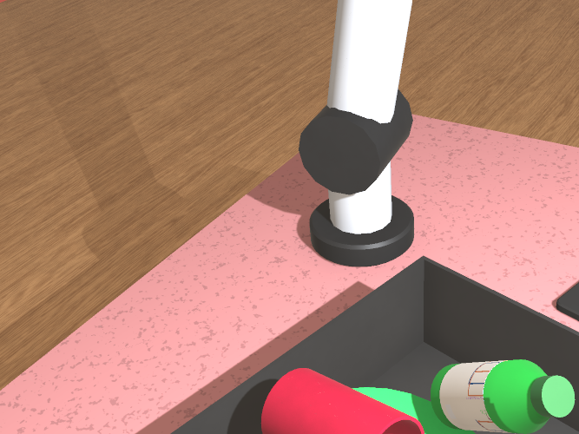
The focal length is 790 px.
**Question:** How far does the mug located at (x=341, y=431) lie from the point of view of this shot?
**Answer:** 59.8 cm.

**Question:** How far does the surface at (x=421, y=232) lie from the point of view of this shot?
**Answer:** 108.7 cm.

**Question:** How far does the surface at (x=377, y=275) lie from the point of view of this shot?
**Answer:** 101.6 cm.

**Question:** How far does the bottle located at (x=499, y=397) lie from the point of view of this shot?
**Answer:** 60.1 cm.

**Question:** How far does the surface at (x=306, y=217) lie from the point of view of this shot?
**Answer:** 114.5 cm.

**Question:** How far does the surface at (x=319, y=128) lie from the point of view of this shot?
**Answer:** 95.1 cm.

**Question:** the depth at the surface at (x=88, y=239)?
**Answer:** 283.5 cm.

